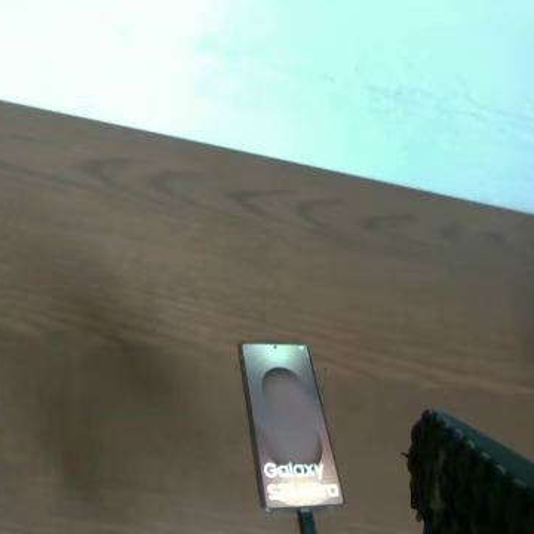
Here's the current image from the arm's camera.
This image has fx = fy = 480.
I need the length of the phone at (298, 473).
0.162 meters.

